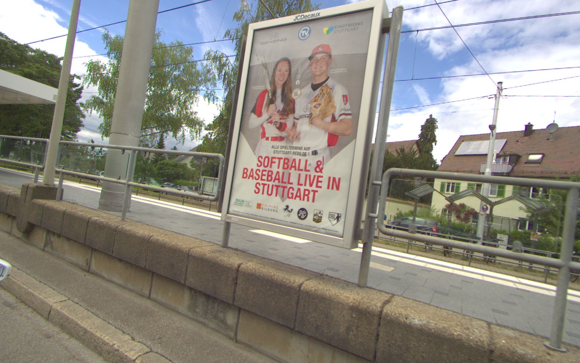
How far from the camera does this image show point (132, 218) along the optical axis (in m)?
4.09

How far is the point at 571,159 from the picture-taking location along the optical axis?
2612 centimetres

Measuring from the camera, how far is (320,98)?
8.10ft

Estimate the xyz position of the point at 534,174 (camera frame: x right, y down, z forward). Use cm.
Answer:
(2210, -134, 2709)

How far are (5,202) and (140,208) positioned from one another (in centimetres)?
202

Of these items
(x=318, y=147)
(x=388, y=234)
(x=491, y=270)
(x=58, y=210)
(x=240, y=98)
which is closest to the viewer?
(x=388, y=234)

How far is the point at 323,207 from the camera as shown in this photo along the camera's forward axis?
2383 mm

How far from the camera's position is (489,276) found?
8964 millimetres

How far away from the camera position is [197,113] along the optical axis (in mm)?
31193

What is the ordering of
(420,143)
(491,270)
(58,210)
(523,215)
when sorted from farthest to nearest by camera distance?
(420,143) > (523,215) > (491,270) > (58,210)

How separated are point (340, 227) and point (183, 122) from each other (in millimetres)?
26690

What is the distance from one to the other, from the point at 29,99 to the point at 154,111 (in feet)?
58.4

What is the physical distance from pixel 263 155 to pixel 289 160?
280mm

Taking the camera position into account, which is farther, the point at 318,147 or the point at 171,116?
the point at 171,116

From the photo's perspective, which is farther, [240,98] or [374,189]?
[240,98]

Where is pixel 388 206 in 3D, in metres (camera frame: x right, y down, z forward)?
(0.71, 0.12, 2.20)

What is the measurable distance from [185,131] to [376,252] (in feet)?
73.8

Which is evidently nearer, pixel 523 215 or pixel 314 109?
pixel 314 109

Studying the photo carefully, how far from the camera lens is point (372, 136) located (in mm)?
2248

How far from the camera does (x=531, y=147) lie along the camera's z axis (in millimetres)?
29655

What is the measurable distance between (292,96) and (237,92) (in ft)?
2.11

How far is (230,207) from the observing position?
2803 millimetres

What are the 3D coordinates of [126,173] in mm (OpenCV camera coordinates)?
(-2436, -227, 4410)
